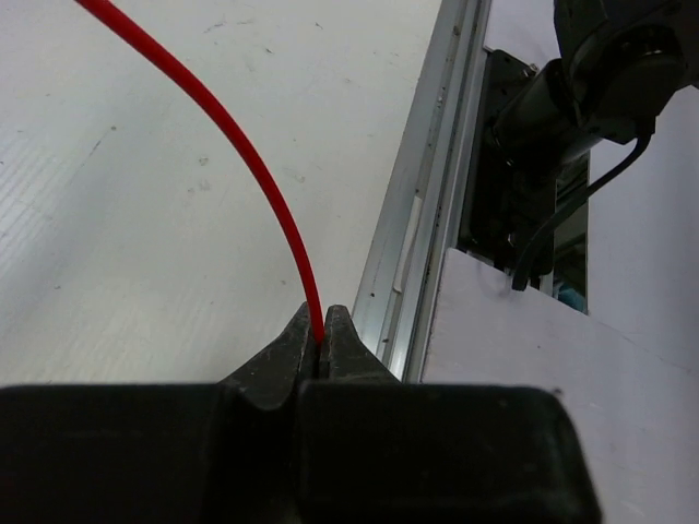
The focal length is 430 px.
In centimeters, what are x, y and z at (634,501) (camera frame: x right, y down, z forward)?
(17.5, 14.1, 25.3)

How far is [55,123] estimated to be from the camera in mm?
216

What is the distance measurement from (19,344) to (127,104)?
0.136m

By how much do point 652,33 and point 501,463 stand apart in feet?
0.810

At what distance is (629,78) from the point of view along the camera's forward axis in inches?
8.10

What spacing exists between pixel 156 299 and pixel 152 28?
0.172 meters

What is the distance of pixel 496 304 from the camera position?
0.269 meters

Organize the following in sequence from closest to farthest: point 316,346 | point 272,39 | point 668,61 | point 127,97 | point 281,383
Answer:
point 281,383
point 316,346
point 668,61
point 127,97
point 272,39

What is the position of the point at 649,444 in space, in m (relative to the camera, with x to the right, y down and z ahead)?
(0.199, 0.116, 0.274)

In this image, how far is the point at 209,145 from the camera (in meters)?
0.242

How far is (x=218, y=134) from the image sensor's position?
24.7 cm

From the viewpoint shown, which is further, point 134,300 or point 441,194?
point 441,194

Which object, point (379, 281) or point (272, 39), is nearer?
point (379, 281)

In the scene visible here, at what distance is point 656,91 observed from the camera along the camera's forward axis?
0.694 feet

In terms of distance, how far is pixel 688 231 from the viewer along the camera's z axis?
382 mm

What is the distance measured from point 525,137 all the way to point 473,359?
0.155m

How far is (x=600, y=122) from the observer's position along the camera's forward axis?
23.5 centimetres

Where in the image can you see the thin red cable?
(243,144)
